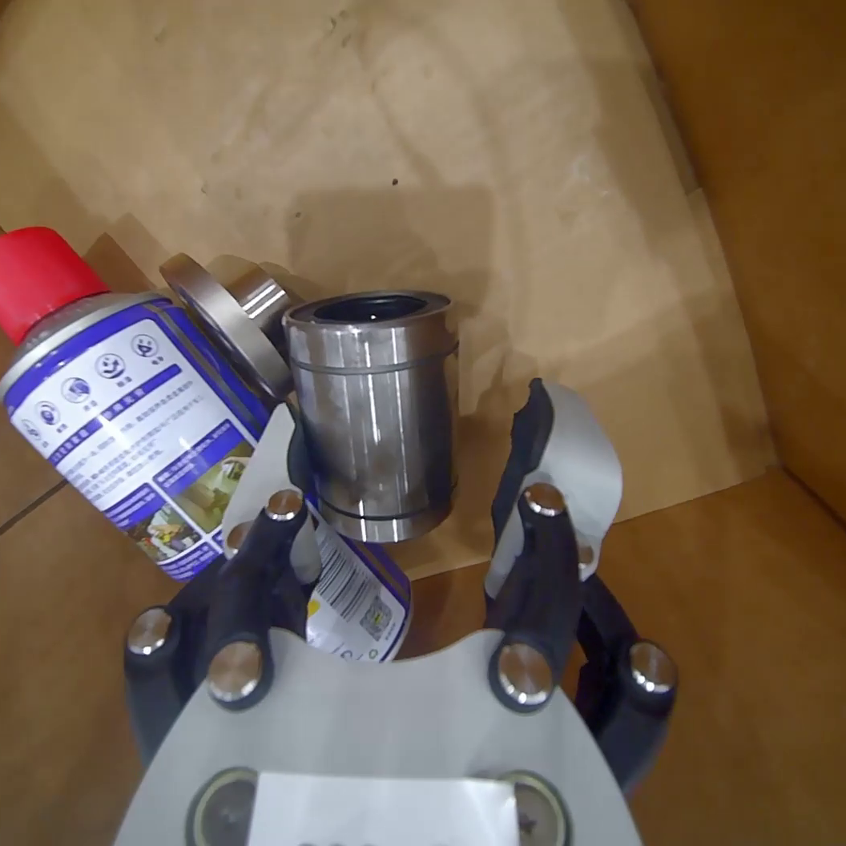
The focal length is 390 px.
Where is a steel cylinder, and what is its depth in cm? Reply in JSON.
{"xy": [370, 416], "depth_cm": 9.6}
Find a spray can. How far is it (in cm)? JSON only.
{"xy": [129, 416], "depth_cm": 10.6}
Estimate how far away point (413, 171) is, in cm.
11.6
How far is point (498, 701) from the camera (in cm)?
5.4
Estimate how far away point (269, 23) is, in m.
0.102
